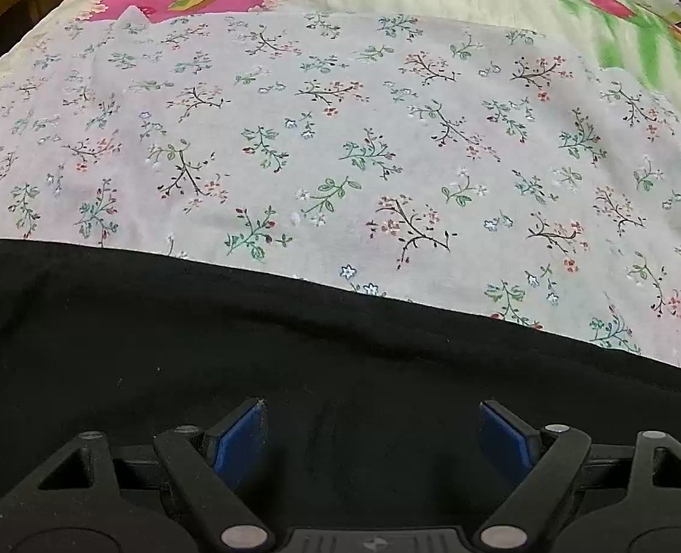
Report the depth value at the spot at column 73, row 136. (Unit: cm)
32.2 centimetres.

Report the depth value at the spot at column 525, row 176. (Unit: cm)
32.0 centimetres.

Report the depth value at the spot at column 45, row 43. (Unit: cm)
43.0 centimetres.

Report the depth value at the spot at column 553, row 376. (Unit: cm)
22.6 centimetres.

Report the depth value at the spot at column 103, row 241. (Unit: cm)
27.2 centimetres.

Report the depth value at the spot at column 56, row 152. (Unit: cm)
31.2 centimetres.

